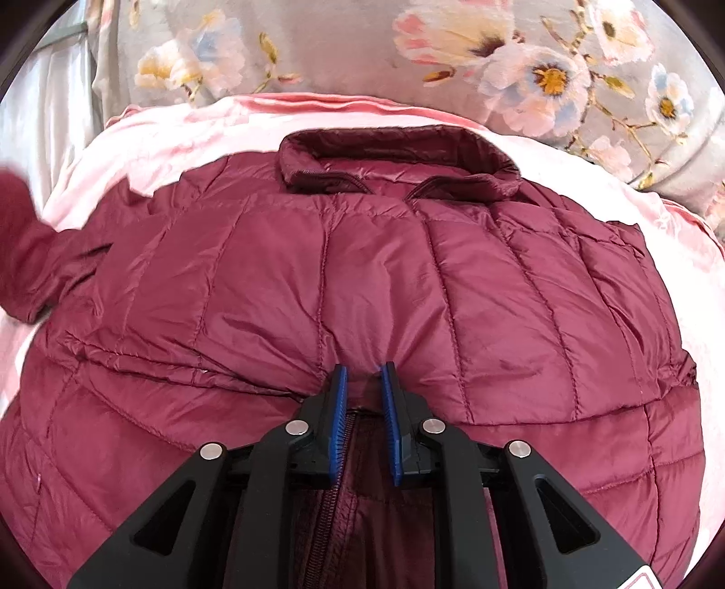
Less than 60 cm between the lens and the stand-up collar at <399, 163>? (Y/N)
Y
Depth order question: does point <388, 221> come after the maroon quilted puffer jacket at <363, 281> going away from the camera? (Y/N)
Y
From the camera's point of view, is point <549, 268> or point <214, 367> farther away?
Measured from the camera, the farther of point <214, 367> and point <549, 268> is point <549, 268>.
Distance, the stand-up collar at <399, 163> to the maroon quilted puffer jacket at <363, 281>?
The maroon quilted puffer jacket at <363, 281> lies at a distance from the stand-up collar at <399, 163> of about 18.8 cm.
